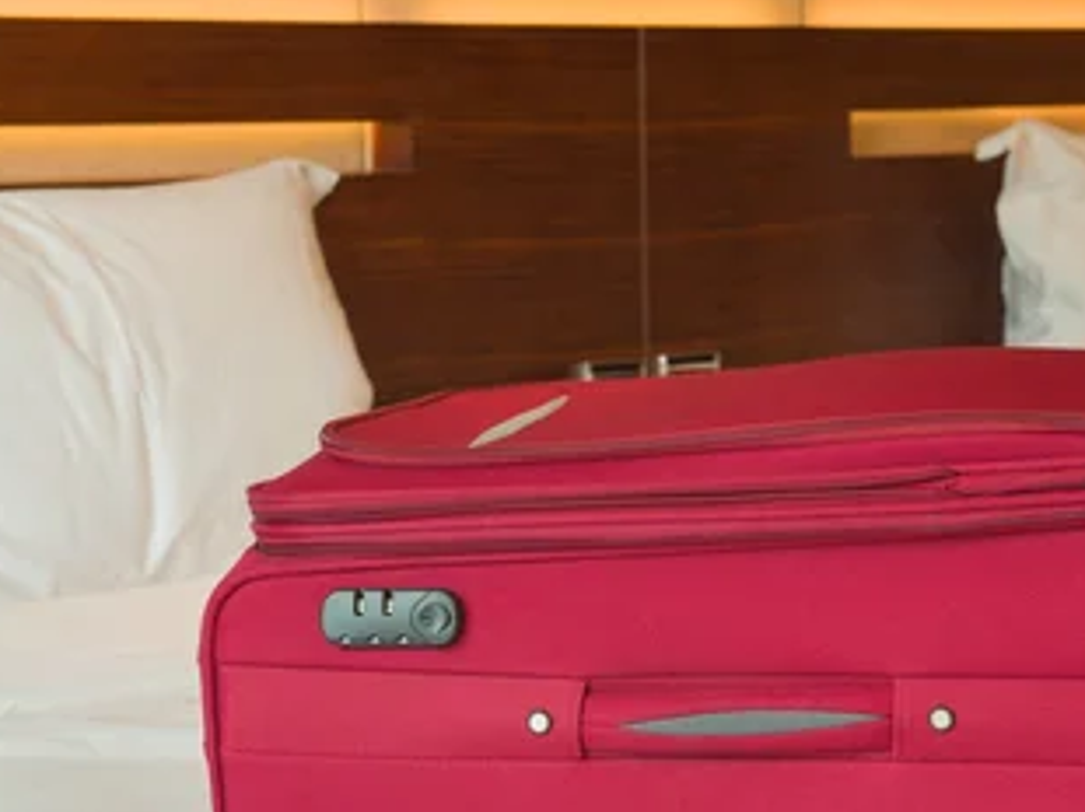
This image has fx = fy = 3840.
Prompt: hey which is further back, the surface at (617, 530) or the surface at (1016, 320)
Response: surface at (1016, 320)

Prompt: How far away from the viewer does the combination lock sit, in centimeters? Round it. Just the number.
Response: 218

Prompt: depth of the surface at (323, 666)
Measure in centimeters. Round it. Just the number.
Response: 220

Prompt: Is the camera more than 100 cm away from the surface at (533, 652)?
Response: yep

